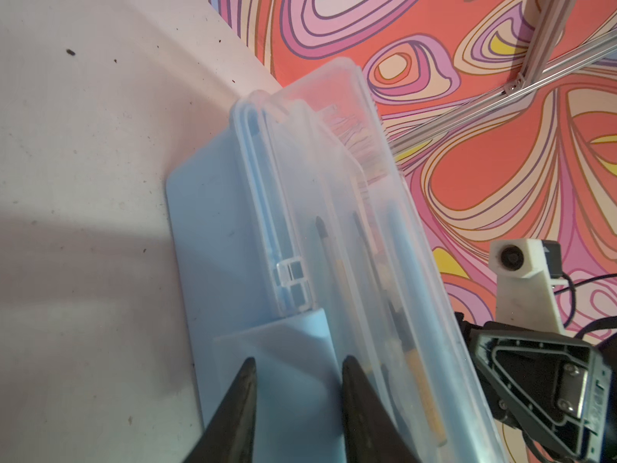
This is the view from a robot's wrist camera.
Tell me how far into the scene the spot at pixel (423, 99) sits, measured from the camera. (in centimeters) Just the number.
63.3
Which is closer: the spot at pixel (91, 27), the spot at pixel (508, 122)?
spot at pixel (91, 27)
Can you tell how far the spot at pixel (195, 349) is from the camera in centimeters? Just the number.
13.9
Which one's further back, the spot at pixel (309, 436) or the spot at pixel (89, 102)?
spot at pixel (89, 102)
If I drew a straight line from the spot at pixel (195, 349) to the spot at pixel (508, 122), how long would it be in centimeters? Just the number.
82.9
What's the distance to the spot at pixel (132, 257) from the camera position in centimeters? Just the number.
12.8
